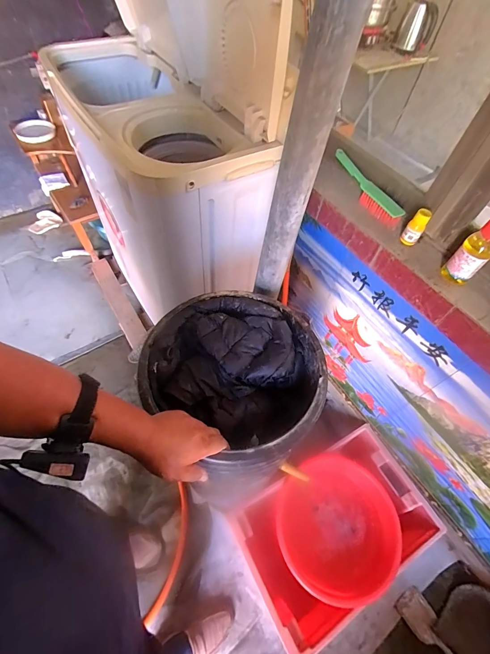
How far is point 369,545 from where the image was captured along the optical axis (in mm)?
974

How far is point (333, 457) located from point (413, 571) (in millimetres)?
443

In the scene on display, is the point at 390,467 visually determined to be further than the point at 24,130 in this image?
No

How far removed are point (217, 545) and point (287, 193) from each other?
1107 millimetres

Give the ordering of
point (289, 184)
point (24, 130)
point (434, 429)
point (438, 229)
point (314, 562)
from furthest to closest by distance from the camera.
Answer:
1. point (24, 130)
2. point (314, 562)
3. point (434, 429)
4. point (438, 229)
5. point (289, 184)

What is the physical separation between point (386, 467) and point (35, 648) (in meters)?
1.073

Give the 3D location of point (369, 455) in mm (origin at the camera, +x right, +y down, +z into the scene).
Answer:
(427, 440, 1087)

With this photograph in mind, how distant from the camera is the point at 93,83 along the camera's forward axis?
1.027 metres

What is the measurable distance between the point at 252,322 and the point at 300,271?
533mm

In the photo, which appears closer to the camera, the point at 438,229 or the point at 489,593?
the point at 438,229

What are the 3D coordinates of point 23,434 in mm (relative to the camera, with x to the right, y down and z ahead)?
(-241, 116, 344)

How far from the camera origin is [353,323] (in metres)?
0.973

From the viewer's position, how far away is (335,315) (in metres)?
1.026

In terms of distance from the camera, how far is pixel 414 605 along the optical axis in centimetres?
100.0

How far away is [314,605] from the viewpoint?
3.189ft

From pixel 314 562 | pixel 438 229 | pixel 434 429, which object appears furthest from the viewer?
pixel 314 562

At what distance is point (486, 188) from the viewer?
58.3 centimetres

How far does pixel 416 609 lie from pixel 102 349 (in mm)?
1503

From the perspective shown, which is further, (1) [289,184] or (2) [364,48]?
(2) [364,48]

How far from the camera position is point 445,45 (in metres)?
1.555

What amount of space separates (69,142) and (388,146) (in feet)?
5.611

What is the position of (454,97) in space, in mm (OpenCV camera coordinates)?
(1165, -1274, 1764)

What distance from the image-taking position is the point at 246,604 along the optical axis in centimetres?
97.9
